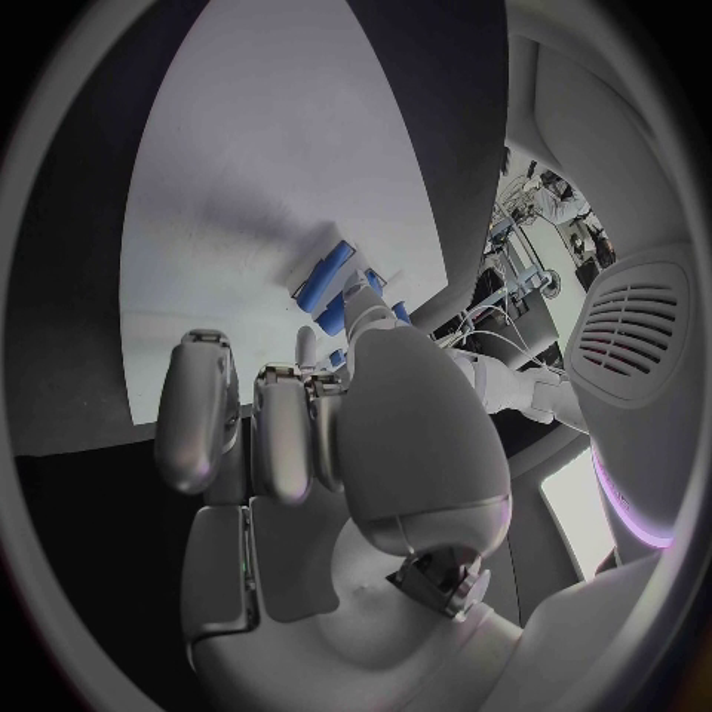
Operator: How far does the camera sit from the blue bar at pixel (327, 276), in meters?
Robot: 0.135 m.
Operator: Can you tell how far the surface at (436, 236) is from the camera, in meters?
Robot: 0.194 m.
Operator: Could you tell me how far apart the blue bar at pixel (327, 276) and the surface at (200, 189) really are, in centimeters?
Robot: 9.0 cm.
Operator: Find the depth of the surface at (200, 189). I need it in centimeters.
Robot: 6.4 cm.
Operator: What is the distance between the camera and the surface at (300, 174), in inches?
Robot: 3.4 in.
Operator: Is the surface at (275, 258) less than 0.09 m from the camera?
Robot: No.
